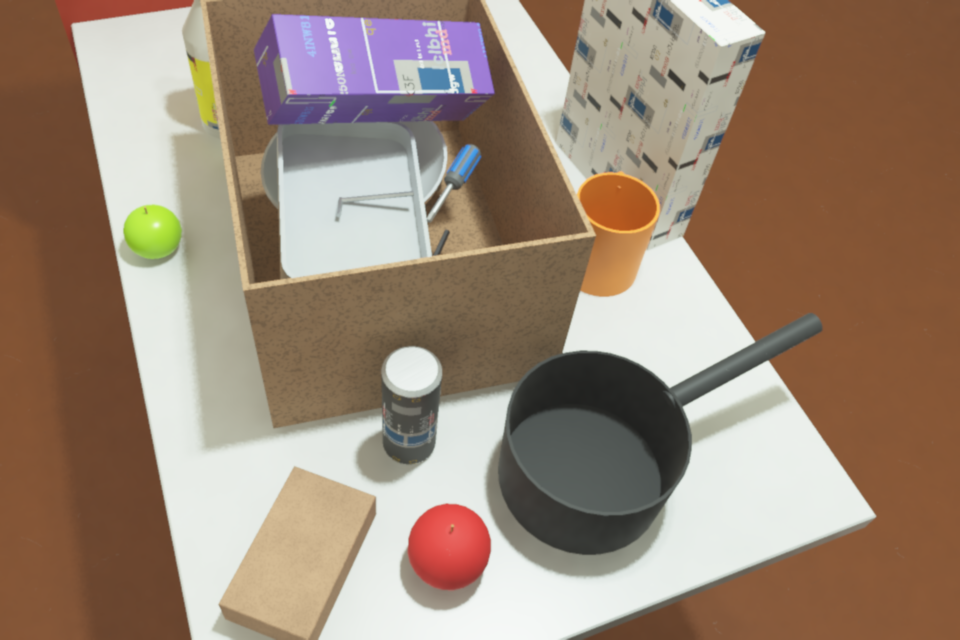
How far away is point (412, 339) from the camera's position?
79.4 cm

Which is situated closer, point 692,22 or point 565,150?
point 692,22

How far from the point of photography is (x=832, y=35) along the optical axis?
245.4 cm

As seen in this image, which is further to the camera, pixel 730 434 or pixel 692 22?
pixel 730 434

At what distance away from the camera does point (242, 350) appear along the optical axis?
2.966 feet

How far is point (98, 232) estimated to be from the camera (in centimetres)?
179.0

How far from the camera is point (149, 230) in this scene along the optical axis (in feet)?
3.036

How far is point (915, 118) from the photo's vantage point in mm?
2256

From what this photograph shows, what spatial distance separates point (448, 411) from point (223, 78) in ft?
1.518

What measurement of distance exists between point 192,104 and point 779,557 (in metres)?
0.894

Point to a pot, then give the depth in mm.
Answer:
(608, 441), 871 mm

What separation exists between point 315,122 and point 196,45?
247 millimetres

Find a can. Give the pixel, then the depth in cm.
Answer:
(410, 404), 74.6 cm

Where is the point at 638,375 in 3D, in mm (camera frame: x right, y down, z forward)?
(153, 54, 828)

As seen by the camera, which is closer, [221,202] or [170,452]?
[170,452]

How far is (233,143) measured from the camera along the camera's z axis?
105.5 centimetres

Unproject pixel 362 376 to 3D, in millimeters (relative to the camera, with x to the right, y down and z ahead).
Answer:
(-113, 54, 821)

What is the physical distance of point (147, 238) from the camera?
3.040ft

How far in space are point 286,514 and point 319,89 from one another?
15.06 inches
